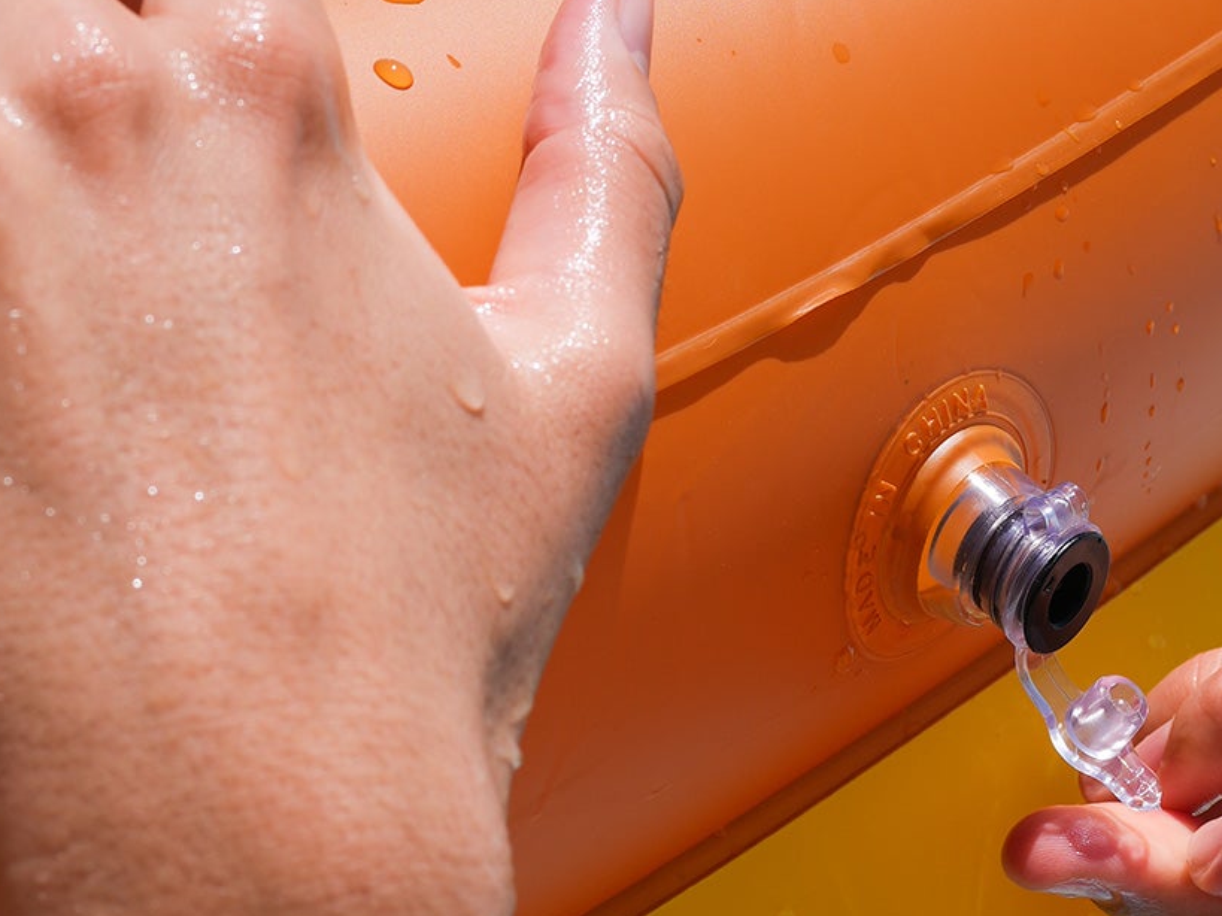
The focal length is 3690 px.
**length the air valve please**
0.058 metres

